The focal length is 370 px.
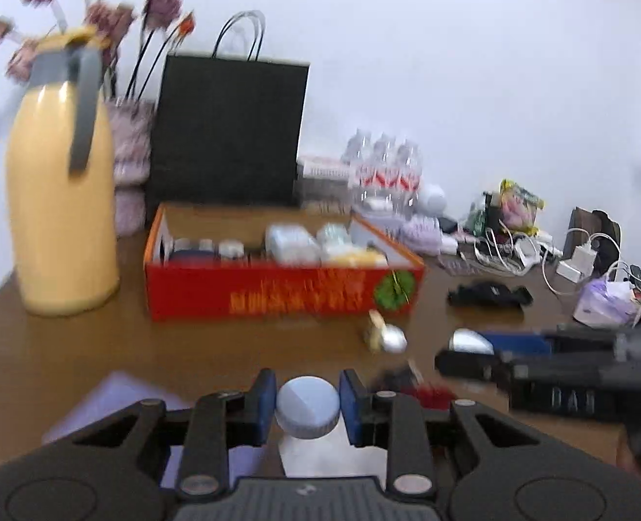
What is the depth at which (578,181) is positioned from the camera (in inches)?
40.83

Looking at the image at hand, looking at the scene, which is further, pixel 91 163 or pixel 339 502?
pixel 91 163

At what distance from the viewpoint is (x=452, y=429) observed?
8.7 centimetres

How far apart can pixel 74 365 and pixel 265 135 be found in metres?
0.469

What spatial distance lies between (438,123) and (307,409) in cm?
83.0

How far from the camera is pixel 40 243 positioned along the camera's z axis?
29.8 centimetres

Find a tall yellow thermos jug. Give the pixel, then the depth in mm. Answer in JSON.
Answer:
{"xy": [62, 213], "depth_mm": 302}

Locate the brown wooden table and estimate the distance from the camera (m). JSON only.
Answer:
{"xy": [62, 345], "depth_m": 0.286}

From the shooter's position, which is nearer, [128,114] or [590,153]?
[128,114]

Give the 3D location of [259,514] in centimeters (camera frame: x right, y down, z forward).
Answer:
(-1.0, 4.2, 4.9)

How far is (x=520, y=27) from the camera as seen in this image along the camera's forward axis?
0.751 m

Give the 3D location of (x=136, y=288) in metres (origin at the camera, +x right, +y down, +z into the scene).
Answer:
(-0.230, 0.031, 0.413)

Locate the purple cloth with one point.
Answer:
[111, 403]

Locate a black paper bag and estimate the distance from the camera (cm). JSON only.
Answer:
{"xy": [229, 131], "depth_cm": 57.5}

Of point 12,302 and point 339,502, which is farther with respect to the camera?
point 12,302

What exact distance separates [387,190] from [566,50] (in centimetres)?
83.9

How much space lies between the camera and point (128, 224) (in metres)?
0.579

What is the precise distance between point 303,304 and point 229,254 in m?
0.193

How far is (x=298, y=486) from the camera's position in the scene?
0.186 feet

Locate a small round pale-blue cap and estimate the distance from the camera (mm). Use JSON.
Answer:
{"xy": [307, 406], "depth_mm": 130}

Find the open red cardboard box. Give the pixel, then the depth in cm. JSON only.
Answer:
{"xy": [283, 287], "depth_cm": 38.2}

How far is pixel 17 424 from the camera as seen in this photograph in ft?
0.609

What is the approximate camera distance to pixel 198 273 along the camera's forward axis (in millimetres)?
343
